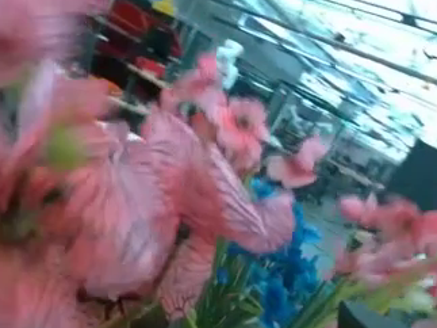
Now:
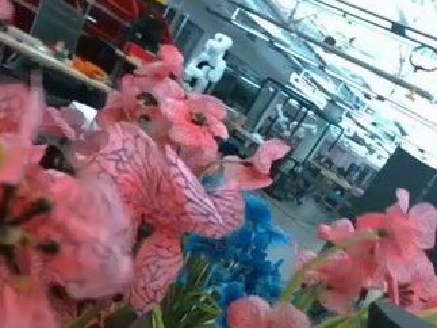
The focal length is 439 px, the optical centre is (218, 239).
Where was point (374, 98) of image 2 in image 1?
[388, 91]
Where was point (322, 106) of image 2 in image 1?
[336, 104]
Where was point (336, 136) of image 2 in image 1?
[352, 133]
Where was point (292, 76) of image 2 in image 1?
[304, 77]
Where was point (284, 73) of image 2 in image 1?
[295, 75]
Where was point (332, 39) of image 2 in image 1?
[341, 37]
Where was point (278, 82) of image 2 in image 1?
[290, 83]
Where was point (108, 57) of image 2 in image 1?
[122, 73]
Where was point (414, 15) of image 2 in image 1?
[425, 5]
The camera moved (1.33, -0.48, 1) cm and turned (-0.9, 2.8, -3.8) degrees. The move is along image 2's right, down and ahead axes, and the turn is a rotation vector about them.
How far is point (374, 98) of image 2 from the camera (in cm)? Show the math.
Same point in image 1: (388, 91)
Lens distortion: small
Without the rotation = (388, 91) rotated by (0.9, -2.8, 3.8) degrees = (374, 97)
Shift in y = 97 - 98 = -1 px, too small to triangulate
Estimated depth ~ 451.2 cm
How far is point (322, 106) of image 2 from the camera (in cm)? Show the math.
Same point in image 1: (336, 104)
Lens distortion: small
Without the rotation = (336, 104) rotated by (0.9, -2.8, 3.8) degrees = (323, 106)
Shift in x = 323 - 322 = 1 px, too small to triangulate
Estimated depth ~ 479.9 cm
